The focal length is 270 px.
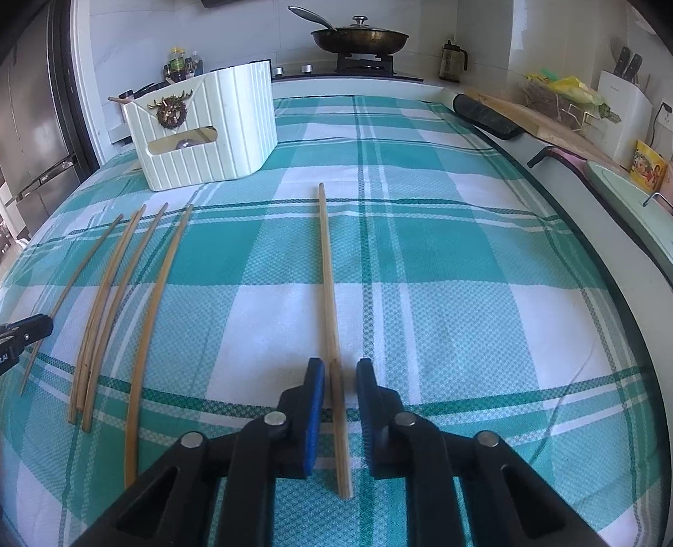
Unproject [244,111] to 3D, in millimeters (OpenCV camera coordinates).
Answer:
(-91, -164, 226)

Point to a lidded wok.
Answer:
[360, 37]

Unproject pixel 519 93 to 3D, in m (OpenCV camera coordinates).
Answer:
(0.542, -0.558, 0.541)

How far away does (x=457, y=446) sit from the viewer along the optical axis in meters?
0.062

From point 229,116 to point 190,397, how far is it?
24.3cm

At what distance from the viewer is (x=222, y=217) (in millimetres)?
220

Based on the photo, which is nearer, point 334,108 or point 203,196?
point 203,196

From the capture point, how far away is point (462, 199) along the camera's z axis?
234 mm

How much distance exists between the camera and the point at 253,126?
24.8 centimetres

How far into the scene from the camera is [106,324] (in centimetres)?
14.0

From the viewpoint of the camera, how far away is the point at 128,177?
1.098 ft

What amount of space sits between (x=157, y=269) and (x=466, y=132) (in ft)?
1.625

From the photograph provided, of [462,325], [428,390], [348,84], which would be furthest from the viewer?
[348,84]

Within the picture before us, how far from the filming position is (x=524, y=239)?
19.3cm

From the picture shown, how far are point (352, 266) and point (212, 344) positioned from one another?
0.320ft

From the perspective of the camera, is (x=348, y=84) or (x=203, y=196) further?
(x=348, y=84)

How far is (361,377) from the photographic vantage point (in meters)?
0.100

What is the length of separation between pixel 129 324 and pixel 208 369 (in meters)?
0.076
